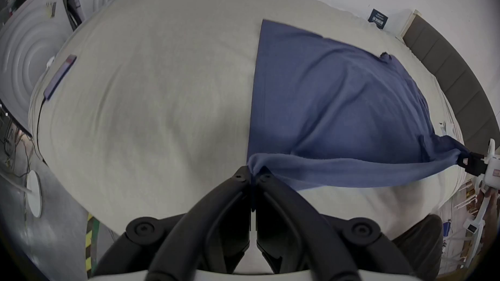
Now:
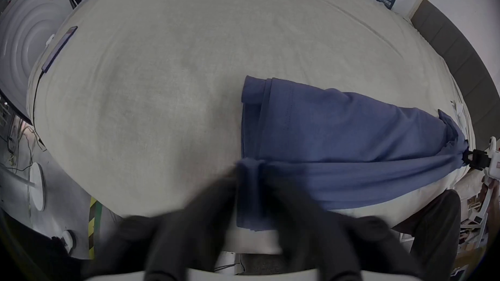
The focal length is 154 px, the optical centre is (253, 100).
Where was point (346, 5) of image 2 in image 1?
[331, 37]
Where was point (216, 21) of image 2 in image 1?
[195, 77]
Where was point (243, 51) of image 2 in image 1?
[216, 112]
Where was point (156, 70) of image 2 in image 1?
[145, 127]
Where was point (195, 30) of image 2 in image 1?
[177, 87]
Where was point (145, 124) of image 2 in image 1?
[140, 174]
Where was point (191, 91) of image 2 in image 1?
[174, 150]
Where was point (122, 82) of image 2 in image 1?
[118, 134]
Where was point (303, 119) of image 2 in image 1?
hidden
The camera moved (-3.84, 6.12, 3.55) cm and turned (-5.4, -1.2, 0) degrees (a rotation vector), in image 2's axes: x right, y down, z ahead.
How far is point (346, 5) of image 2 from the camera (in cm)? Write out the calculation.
In image 1: (331, 37)
Lens distortion: too large to triangulate
Depth by eye ≈ 38.0 cm
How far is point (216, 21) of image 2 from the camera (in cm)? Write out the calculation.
In image 1: (195, 77)
Lens distortion: too large to triangulate
Depth by eye ≈ 22.4 cm
